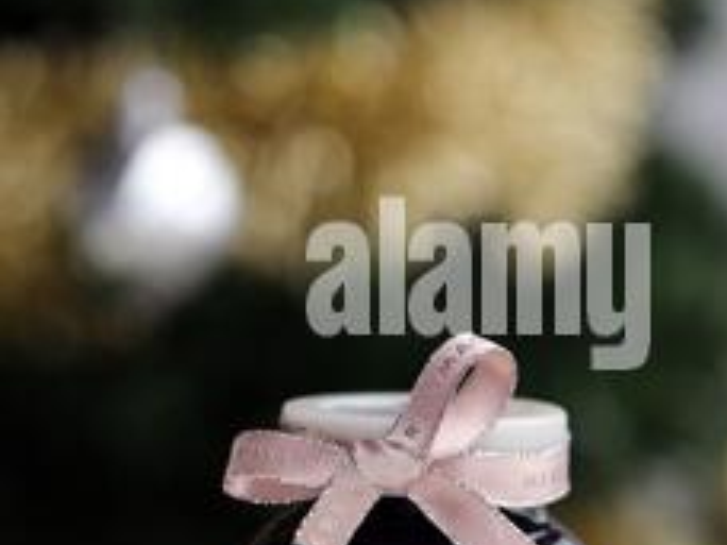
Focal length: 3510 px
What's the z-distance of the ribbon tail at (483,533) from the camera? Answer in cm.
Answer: 58.4 cm.
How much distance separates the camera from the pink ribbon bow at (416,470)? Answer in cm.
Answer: 58.7 cm.
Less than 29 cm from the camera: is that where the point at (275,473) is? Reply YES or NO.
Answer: NO.
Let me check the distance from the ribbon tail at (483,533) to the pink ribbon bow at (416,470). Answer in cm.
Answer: 1.6 cm.
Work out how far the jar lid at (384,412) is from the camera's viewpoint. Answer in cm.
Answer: 60.7 cm.
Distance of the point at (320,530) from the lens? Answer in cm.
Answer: 58.6 cm.
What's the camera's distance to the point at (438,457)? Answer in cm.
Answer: 58.8 cm.
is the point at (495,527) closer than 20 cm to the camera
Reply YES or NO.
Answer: NO.
